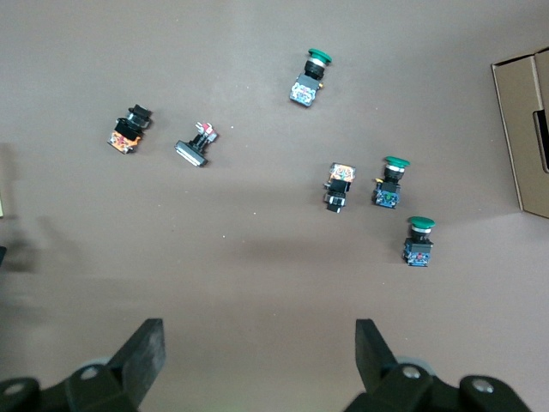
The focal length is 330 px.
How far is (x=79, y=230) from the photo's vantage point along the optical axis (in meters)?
0.58

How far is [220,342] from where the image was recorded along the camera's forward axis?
61.6 cm

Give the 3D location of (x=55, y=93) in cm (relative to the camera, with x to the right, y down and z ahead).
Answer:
(-35.5, -18.3, 52.8)

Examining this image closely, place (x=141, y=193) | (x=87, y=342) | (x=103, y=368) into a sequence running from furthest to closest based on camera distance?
(x=87, y=342) > (x=141, y=193) > (x=103, y=368)

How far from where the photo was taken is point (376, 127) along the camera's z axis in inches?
20.62

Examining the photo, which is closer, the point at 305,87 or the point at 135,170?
the point at 305,87

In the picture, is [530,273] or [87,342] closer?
[530,273]

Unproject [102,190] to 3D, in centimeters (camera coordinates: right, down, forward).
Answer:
(-29.5, -2.9, 56.0)

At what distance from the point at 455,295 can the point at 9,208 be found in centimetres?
79.5

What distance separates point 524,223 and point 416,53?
33.4 centimetres

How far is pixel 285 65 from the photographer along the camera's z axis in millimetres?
508

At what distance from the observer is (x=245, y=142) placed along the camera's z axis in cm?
53.5

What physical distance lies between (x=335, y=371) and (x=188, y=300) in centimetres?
30.6

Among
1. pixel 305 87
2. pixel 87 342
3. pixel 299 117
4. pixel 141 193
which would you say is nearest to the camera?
pixel 305 87

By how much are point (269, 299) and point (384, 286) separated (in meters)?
0.20

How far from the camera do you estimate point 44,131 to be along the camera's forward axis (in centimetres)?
54.1

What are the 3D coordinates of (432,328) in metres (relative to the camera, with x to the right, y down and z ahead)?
(0.282, 0.219, 0.596)

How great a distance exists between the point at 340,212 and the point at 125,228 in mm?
369

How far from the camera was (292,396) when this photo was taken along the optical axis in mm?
636

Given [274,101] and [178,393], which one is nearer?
[274,101]

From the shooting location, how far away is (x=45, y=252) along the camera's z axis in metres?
0.59

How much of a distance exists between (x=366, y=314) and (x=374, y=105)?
36.1 cm

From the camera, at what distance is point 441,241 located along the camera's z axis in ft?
1.84
